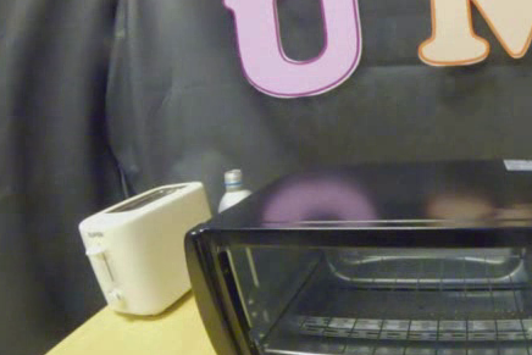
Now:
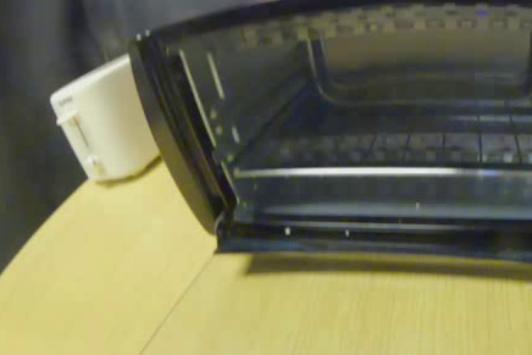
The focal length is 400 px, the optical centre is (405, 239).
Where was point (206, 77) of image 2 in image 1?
[245, 269]
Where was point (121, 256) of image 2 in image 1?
out of view
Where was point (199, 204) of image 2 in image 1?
out of view
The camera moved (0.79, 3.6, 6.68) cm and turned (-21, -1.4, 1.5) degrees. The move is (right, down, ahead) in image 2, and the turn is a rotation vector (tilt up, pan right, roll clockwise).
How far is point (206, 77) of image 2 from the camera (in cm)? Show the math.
In image 1: (245, 269)
Lens distortion: too large to triangulate
Depth ≈ 18.8 cm
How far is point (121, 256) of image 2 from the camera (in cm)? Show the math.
In image 1: out of view, so can't triangulate
Depth ≈ 29.4 cm
